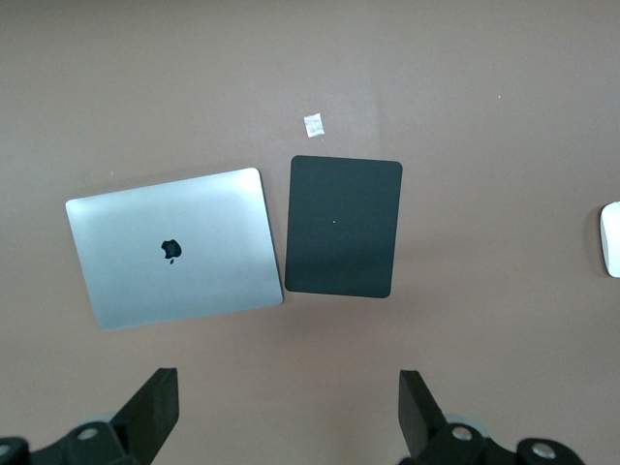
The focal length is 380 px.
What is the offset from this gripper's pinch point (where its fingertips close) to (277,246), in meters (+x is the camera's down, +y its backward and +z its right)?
(-0.047, -0.404, -0.043)

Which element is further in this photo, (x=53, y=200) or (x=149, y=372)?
(x=149, y=372)

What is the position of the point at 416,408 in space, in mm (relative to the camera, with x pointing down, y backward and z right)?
(55, -119, 33)

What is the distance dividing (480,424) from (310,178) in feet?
1.552

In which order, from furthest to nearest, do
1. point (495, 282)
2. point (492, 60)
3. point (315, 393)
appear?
1. point (315, 393)
2. point (495, 282)
3. point (492, 60)

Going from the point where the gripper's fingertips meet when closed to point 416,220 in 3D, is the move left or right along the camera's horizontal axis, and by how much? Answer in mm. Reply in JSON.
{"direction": "right", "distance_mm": 162}

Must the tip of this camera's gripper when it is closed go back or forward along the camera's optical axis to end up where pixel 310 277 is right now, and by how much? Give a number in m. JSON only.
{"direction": "forward", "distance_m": 0.409}

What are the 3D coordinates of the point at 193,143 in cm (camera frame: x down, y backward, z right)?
(-13.7, -55.1, -17.6)

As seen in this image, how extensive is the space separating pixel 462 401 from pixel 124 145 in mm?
655

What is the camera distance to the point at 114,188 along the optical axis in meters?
0.566

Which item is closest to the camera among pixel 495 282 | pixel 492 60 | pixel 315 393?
pixel 492 60

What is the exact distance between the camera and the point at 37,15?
53.2 cm

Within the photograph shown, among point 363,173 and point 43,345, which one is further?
point 43,345

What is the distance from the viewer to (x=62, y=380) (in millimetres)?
619

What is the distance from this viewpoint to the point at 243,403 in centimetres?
61.1

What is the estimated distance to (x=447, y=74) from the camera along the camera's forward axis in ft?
1.709

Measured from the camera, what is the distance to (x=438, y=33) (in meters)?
0.513

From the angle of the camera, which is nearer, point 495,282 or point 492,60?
point 492,60

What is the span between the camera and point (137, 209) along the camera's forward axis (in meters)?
0.559

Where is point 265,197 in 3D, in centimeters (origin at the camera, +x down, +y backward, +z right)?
(-5.9, -55.8, -7.0)

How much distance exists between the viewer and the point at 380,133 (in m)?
0.537

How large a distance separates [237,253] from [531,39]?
20.03 inches

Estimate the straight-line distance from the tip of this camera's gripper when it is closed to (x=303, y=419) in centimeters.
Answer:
50.5

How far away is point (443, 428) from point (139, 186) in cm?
56.3

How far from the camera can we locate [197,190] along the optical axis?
0.550m

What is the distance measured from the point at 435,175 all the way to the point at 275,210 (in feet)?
0.784

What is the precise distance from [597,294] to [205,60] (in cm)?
67.2
